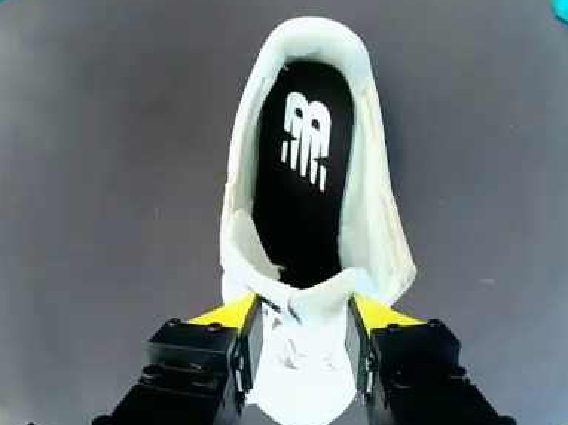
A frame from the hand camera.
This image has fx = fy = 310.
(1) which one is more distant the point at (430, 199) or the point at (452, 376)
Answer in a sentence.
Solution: Between the point at (430, 199) and the point at (452, 376), the greater distance from the camera belongs to the point at (430, 199).
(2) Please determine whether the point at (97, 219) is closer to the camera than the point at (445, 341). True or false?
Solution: False
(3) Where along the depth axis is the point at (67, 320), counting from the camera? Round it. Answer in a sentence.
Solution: The point at (67, 320) sits 26 cm from the camera.
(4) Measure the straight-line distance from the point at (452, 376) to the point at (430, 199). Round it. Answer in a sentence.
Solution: From the point at (452, 376) to the point at (430, 199) it is 19 cm.
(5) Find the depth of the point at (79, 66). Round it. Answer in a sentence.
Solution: Relative to the camera, the point at (79, 66) sits at a depth of 22 cm.
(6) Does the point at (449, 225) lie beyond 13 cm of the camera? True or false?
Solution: True
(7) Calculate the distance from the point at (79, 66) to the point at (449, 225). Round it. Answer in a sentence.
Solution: The point at (79, 66) and the point at (449, 225) are 36 cm apart.
